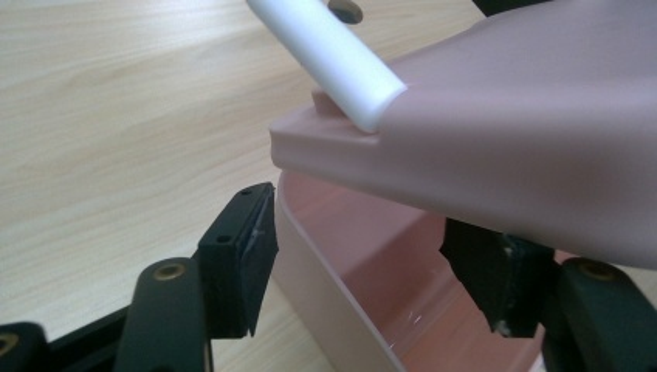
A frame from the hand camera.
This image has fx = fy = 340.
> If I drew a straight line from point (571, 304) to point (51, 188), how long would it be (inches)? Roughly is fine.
12
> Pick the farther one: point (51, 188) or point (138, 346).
point (51, 188)
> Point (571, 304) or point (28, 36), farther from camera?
point (28, 36)
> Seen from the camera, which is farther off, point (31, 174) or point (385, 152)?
point (31, 174)
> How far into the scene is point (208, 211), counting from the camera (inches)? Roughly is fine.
11
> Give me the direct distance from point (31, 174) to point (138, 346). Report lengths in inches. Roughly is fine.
11
